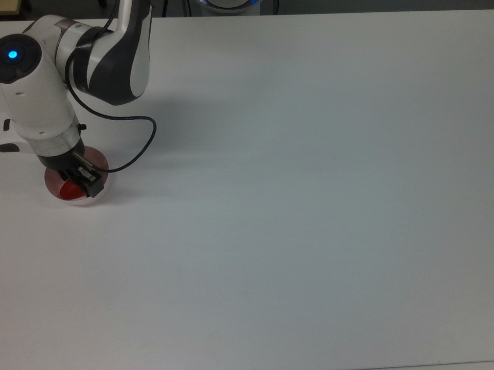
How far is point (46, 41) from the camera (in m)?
0.61
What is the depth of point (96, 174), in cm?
79.2
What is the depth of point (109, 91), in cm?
65.0
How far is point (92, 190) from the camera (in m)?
0.81
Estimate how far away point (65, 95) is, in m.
0.65
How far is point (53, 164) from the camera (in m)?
0.74
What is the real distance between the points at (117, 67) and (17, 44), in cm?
12.2
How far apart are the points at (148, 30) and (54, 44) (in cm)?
13.1
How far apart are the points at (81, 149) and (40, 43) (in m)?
0.21
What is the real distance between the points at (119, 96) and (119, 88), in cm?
1.7
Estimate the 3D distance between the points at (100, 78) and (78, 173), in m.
0.21
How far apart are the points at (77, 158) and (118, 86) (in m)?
0.18
